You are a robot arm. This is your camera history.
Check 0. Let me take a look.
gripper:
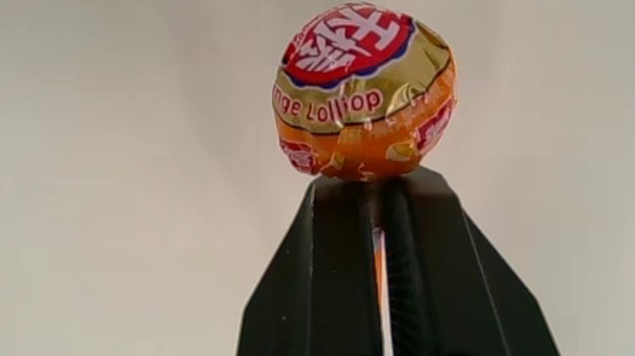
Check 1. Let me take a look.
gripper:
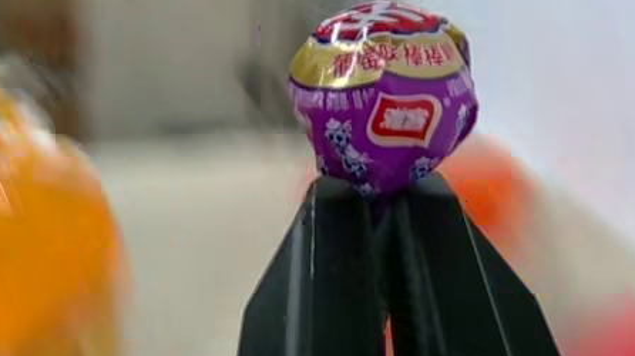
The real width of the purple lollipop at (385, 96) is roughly 3 cm.
